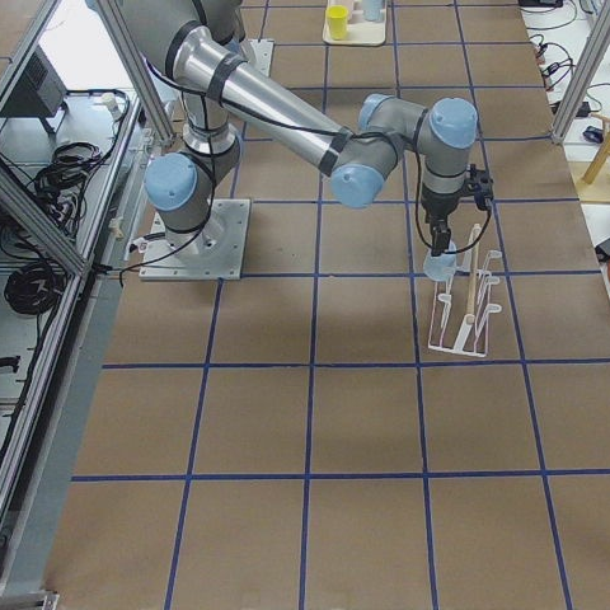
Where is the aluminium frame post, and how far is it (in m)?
(606, 24), 1.100 m
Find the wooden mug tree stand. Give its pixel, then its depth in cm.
(597, 173), 142.0 cm
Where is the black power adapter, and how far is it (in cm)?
(601, 252), 126.0 cm
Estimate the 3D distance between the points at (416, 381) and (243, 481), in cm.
41.3
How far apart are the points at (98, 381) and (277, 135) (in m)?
0.707
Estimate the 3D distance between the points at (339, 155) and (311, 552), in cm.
71.5
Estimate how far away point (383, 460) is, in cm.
95.7
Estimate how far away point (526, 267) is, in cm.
118.6
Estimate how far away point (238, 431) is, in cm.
99.1
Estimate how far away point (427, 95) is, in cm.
151.0
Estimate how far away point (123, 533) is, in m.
0.895
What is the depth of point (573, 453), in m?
0.961
